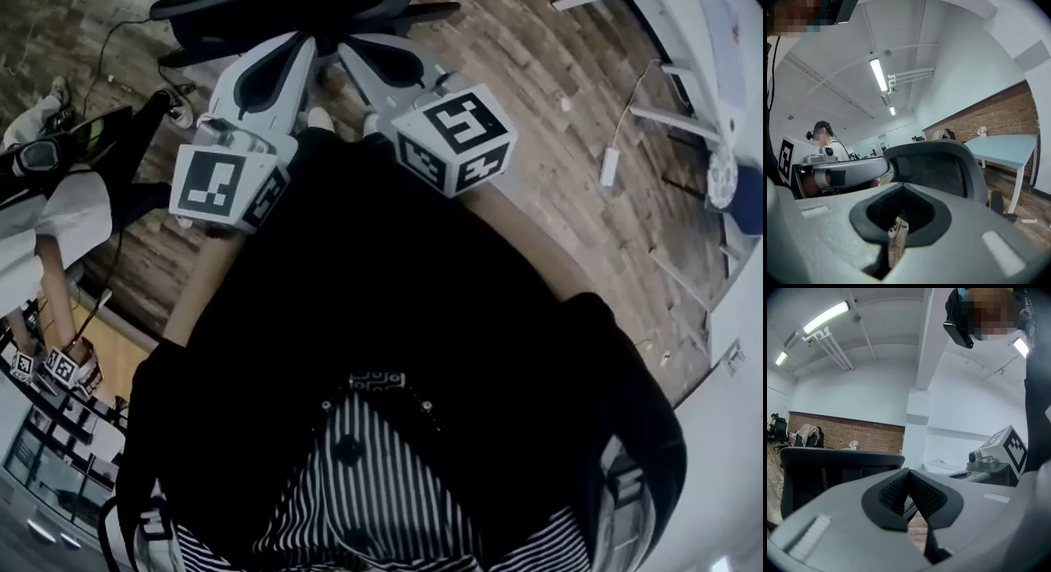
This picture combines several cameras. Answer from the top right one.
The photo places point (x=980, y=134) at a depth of 1.5 m.
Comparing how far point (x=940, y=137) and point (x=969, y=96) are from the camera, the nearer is point (x=969, y=96).
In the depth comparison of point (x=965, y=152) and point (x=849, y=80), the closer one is point (x=965, y=152).
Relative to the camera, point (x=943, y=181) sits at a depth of 0.2 m.
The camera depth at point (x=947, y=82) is 1.8 m.
